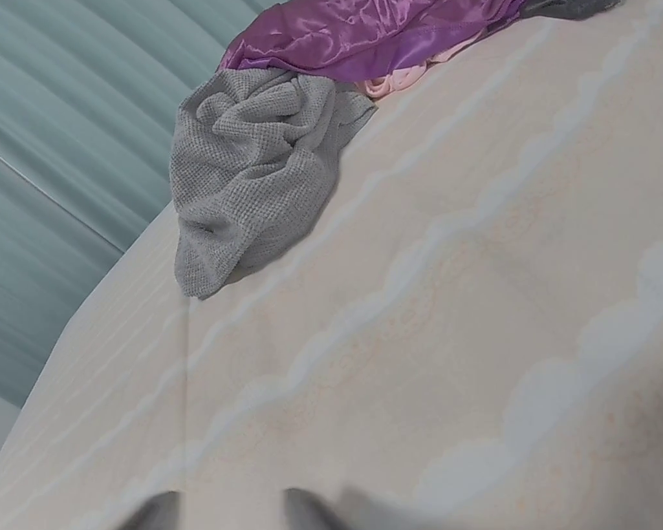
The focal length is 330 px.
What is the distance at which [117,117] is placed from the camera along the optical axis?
3.841ft

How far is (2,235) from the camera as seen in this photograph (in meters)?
1.152

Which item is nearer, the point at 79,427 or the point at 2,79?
the point at 79,427

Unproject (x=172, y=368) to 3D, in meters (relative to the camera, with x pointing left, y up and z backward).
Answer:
(0.112, -0.074, -0.213)

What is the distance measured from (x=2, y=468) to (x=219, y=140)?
0.799m

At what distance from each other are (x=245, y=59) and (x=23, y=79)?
4.784ft

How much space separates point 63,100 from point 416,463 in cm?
164.6

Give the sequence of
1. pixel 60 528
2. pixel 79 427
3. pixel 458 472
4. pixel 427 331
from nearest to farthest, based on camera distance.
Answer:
pixel 458 472, pixel 427 331, pixel 60 528, pixel 79 427

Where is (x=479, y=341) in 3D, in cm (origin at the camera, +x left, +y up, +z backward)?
(-4.7, -2.2, -10.5)

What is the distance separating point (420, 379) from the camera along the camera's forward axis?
0.107 meters

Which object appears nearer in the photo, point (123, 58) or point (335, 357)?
point (335, 357)

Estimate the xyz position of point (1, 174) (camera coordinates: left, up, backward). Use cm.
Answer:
(144.5, 50.2, -104.7)

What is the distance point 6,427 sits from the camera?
136.9cm

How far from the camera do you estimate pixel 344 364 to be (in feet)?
0.425

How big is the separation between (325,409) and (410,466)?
41mm

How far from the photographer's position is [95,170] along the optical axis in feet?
4.014

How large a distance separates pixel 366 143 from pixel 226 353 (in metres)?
0.191

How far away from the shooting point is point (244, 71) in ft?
0.890

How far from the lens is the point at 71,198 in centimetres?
122.6

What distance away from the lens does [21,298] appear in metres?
1.316

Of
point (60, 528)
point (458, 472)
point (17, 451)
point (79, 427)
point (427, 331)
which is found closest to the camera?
point (458, 472)

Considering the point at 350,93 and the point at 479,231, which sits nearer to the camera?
the point at 479,231

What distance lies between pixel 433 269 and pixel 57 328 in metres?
2.079
